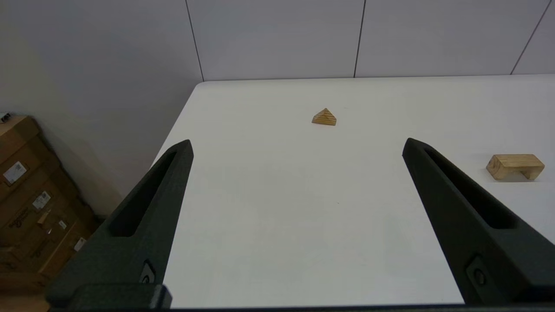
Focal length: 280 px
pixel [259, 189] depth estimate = 44 cm
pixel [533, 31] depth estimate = 65 cm
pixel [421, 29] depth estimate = 65 cm
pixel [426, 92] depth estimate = 66 cm
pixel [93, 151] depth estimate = 96 cm
